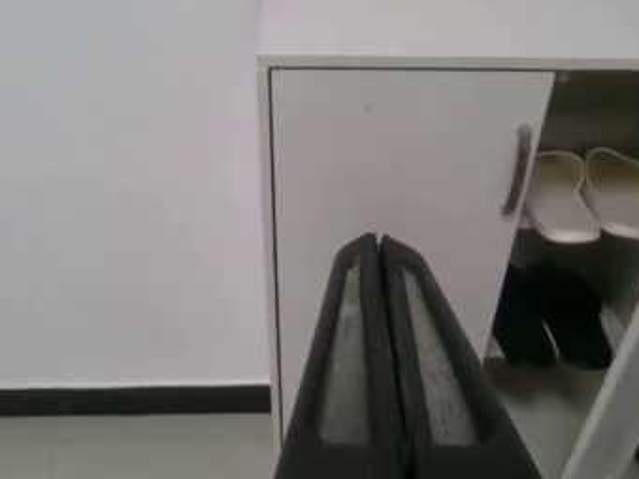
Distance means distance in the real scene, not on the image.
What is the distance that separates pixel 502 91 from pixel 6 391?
3.165ft

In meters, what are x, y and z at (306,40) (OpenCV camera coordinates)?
(-0.011, -0.161, 0.516)

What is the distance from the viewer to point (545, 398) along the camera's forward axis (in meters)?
1.001

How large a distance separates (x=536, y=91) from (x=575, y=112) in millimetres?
335

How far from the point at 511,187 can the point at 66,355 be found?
79.7 cm

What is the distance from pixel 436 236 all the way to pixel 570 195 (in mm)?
204

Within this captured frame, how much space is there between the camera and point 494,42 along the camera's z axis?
0.527 metres

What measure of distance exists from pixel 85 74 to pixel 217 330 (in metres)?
0.445

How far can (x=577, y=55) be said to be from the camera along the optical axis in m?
0.503

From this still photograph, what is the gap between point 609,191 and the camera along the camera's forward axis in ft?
2.318

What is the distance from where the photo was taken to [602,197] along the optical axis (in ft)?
2.295

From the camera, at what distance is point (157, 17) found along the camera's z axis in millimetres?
742

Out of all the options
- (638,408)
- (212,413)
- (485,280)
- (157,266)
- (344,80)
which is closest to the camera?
(344,80)

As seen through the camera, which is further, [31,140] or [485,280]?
[31,140]

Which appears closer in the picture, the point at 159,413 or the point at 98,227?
the point at 98,227

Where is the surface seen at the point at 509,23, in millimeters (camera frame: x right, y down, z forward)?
(175, -198, 580)

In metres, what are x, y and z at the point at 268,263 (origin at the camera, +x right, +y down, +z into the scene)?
(-0.048, 0.023, 0.590)

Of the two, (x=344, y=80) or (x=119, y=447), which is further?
(x=119, y=447)

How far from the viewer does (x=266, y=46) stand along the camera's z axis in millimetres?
498

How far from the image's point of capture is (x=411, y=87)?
512 millimetres

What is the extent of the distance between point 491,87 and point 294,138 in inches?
6.59

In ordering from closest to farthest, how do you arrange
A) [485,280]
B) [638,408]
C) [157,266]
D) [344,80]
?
[344,80], [485,280], [638,408], [157,266]

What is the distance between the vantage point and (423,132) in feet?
1.759
